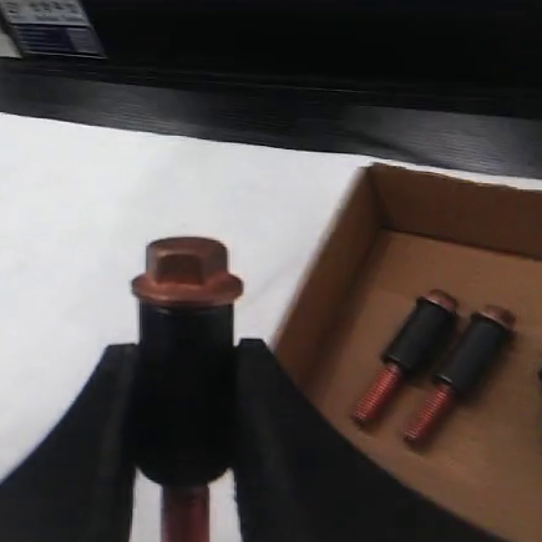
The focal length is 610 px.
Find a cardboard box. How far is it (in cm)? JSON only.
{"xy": [410, 233], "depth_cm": 42.8}
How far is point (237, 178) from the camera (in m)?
0.545
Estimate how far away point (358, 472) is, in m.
0.078
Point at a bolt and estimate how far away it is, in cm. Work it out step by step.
Position in the image: (427, 327)
Endpoints: (362, 425), (448, 294)
Size in the image = sqrt((448 - 362)^2 + (425 - 294)^2) = 157 px
Actual size: about 9.5 cm
Depth = focal length * actual size / size in the image = 610 * 9.5 / 157 = 36.9 cm
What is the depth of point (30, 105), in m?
0.814
